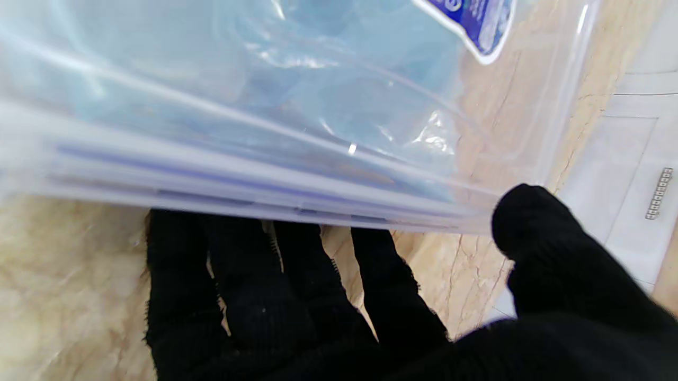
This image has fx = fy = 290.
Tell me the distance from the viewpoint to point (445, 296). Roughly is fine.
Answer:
About 0.26 meters
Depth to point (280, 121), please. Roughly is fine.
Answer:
About 0.12 meters
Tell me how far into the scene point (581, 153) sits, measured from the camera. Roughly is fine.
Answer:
About 0.40 meters
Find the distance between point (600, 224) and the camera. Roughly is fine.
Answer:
About 0.36 meters
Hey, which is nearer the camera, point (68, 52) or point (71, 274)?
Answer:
Point (68, 52)
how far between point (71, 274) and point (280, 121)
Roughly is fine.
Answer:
About 0.09 meters
